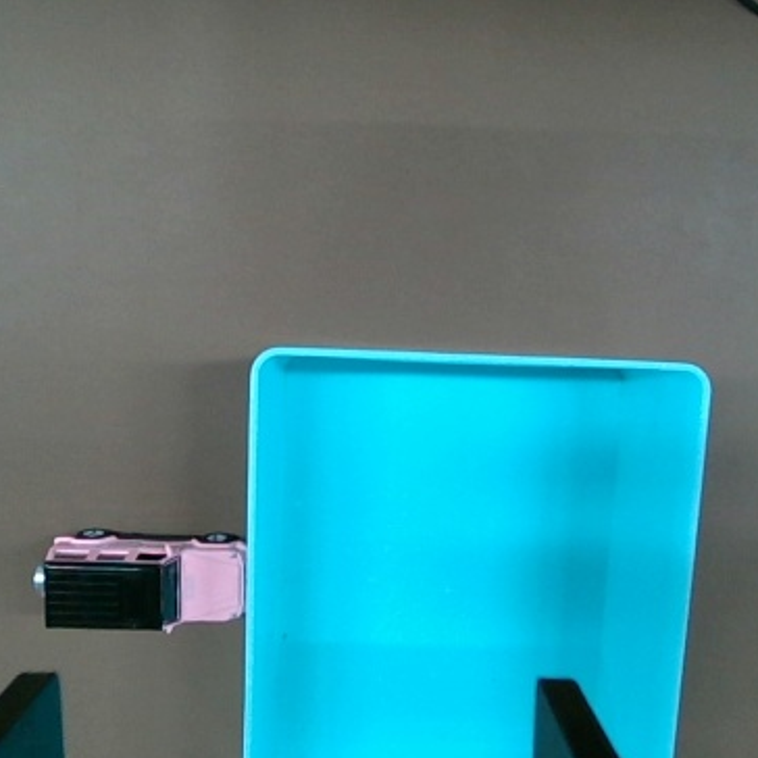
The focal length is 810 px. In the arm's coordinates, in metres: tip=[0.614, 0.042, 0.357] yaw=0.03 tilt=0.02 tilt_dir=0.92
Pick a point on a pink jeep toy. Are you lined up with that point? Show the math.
Pink jeep toy: pixel (136, 584)
Where the gripper would land: (330, 437)
Offset right in the image: about -0.117 m
Offset up in the image: about -0.081 m
Image right, in the arm's axes = (cos(yaw), sin(yaw)) = (cos(0.03), sin(0.03)) = (1.000, 0.030)
Image up, in the arm's axes = (-sin(yaw), cos(yaw)) = (-0.030, 1.000)
Move = offset right * image right + offset up * image up = -0.117 * (1.000, 0.030) + (-0.081) * (-0.030, 1.000) = (-0.115, -0.085) m
Goal = tip + move = (0.614, 0.042) + (-0.115, -0.085) = (0.499, -0.043) m
Distance to move = sqrt((-0.115)^2 + (-0.085)^2) = 0.143 m
Lined up (within 0.02 m)? 0.143 >= 0.02, so no
